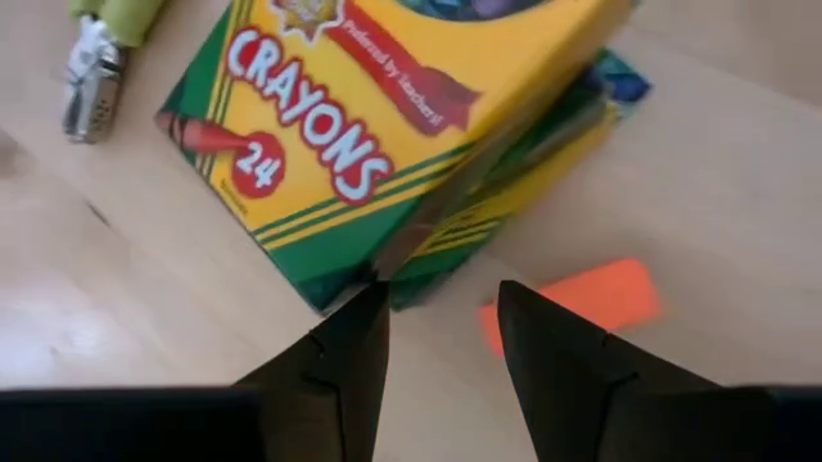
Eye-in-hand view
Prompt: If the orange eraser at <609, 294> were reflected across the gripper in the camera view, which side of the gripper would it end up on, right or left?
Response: left

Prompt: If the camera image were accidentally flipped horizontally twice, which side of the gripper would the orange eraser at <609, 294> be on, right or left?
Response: right

